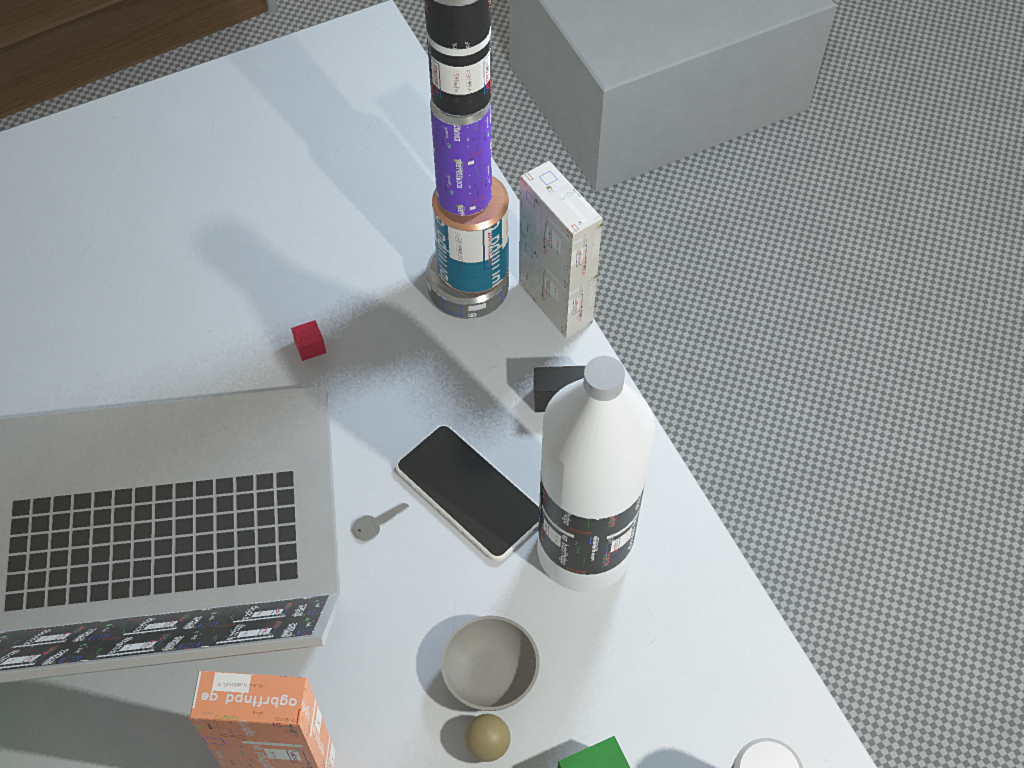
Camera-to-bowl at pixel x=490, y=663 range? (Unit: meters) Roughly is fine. It's 1.2 m away.
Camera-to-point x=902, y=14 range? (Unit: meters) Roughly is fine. It's 2.6 m away.
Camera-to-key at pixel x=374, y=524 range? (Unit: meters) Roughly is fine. It's 1.3 m away.
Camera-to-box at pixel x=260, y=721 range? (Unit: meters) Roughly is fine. It's 1.0 m away.
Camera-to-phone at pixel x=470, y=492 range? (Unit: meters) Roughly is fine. It's 1.3 m away.
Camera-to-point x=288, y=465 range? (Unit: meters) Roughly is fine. It's 1.3 m away.
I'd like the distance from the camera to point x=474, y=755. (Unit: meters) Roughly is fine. Roughly 1.1 m from the viewpoint.
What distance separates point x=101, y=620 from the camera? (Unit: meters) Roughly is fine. It's about 1.2 m away.
